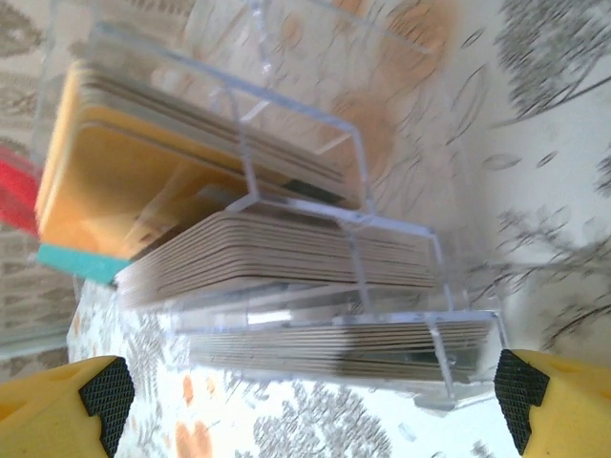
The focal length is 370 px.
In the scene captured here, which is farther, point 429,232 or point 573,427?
point 429,232

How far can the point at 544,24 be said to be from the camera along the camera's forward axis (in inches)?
3.70

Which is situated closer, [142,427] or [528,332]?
[528,332]

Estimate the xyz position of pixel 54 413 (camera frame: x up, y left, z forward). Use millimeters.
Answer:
(-34, 47, 68)

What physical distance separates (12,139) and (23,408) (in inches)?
14.64

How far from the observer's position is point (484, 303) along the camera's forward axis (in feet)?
0.35

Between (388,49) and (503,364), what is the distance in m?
0.11

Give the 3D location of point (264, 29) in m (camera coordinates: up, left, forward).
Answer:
(0.098, 0.021, 0.182)

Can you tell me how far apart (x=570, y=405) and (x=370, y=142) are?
9.9 cm

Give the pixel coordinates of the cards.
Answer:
(287, 253)

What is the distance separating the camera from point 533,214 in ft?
0.32

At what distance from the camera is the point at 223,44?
0.725 feet

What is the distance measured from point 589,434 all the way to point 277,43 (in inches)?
7.20

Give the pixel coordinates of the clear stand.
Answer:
(400, 287)

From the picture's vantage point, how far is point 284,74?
6.98 inches

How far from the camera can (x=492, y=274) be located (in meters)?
0.11

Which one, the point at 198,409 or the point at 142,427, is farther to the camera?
the point at 142,427

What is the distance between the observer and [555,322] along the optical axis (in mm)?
95

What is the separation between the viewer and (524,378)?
3.22 inches
